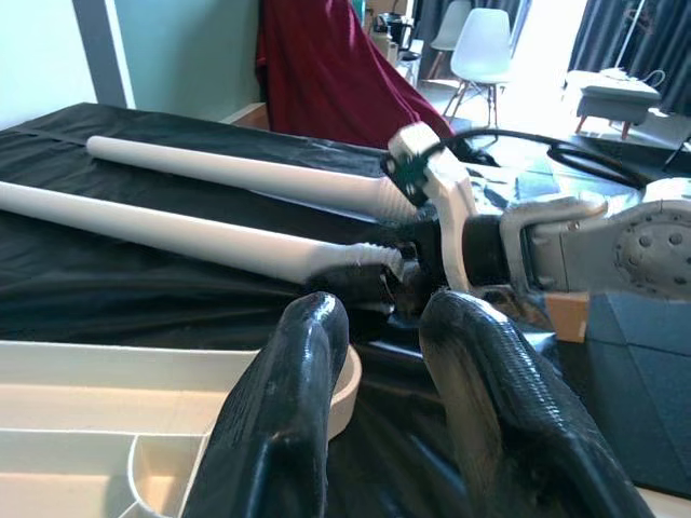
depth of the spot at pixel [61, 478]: 21.0 centimeters.
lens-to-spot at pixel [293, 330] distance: 8.0 centimeters.
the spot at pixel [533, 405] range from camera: 6.1 centimeters.
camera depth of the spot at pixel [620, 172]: 28.6 centimeters.
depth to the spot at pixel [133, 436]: 19.8 centimeters.
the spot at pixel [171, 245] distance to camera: 36.7 centimeters.
